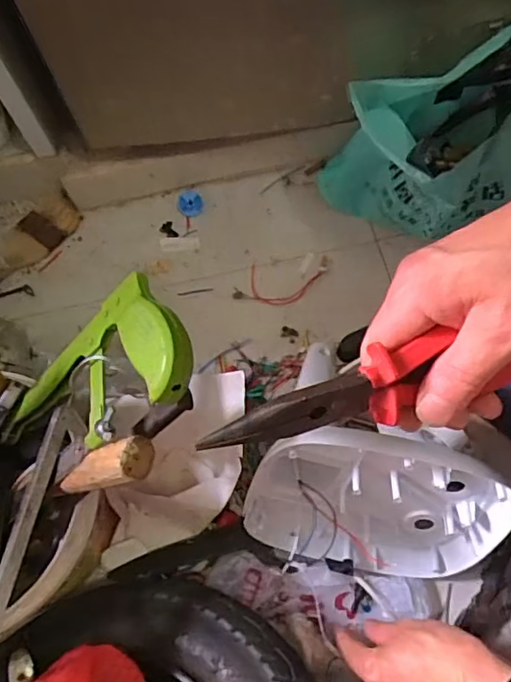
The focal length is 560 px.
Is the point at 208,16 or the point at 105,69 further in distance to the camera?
the point at 105,69

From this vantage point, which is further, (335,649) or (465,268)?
(335,649)

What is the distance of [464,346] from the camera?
0.253 m

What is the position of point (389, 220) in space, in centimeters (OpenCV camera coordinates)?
(17.2, -15.4, 70.5)

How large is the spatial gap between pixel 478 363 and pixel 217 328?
18.42 inches

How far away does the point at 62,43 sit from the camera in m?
0.557

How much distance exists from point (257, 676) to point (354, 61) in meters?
0.600

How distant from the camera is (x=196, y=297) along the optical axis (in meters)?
0.710

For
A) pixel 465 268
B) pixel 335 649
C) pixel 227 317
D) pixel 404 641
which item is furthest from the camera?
pixel 227 317

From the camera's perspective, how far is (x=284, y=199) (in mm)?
772

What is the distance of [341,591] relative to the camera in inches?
21.95

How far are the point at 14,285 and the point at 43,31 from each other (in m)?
0.311

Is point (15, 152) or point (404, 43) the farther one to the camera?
point (15, 152)

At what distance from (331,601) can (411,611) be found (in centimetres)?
8.0

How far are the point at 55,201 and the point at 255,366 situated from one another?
0.357 meters

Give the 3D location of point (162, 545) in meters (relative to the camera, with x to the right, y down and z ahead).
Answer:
(-0.096, 0.213, 0.586)

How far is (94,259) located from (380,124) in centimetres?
39.7

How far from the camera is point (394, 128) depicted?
0.566 meters

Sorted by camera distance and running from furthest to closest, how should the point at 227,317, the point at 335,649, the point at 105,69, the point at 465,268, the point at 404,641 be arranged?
the point at 227,317 > the point at 105,69 > the point at 335,649 > the point at 404,641 > the point at 465,268

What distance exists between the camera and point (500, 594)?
560 mm

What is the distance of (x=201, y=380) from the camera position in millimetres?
578

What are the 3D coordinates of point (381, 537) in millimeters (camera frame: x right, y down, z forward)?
(131, 203, 572)

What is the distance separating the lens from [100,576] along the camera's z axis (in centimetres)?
58.9
